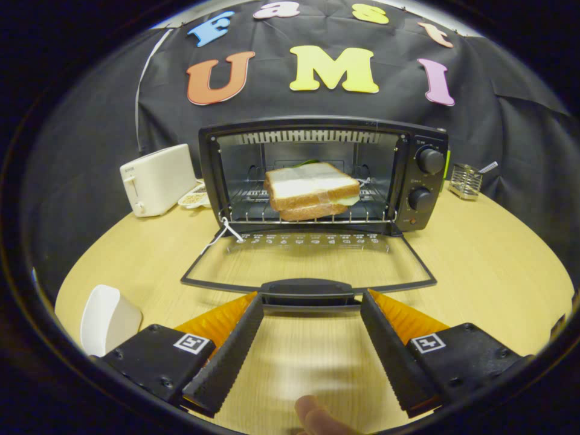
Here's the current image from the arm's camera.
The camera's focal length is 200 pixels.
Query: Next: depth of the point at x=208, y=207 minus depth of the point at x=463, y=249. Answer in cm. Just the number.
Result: 21.5
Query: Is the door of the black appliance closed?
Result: No, its door is folded down open.
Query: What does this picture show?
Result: A two-jawed gripper faces an open black countertop oven with a sandwich in it, on a light wooden table with a white appliance to the left and colourful letters on a dark curtain behind.
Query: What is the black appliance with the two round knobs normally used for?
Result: It is normally used for toasting, baking or heating food.
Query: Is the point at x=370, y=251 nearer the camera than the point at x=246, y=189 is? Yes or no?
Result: Yes
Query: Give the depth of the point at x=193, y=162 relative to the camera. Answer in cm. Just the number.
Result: 78.7
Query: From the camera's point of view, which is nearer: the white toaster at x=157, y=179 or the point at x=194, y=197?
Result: white toaster
